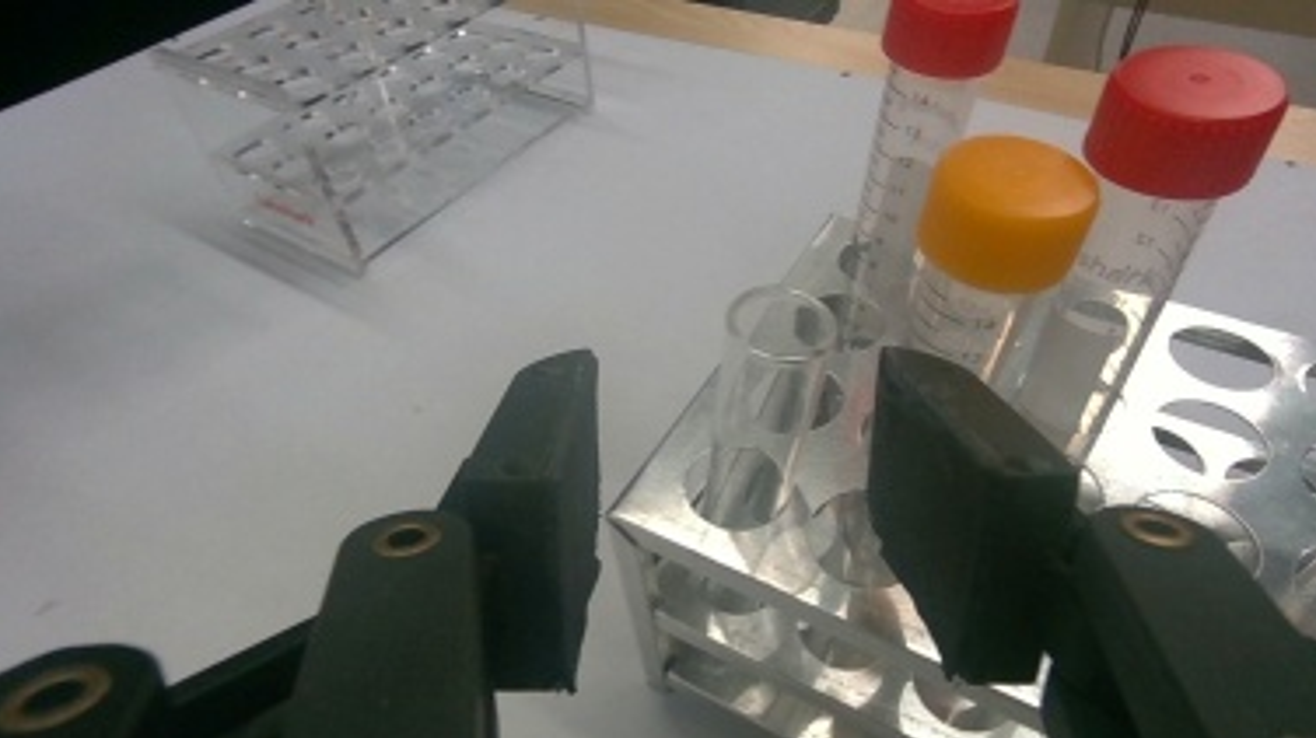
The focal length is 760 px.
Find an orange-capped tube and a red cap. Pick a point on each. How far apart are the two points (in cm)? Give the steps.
Orange-capped tube: at (1013, 190), depth ≈ 9.4 cm
Red cap: at (1191, 110), depth ≈ 9.2 cm
Gap across the image ≈ 2.4 cm
Depth gap = 9.4 - 9.2 = 0.2 cm
Distance = sqrt(gap across the image^2 + depth gap^2) = sqrt(2.4^2 + 0.2^2) = 2.4 cm
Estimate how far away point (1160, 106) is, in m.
0.093
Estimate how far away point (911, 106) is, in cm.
13.8
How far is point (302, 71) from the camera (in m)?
0.271
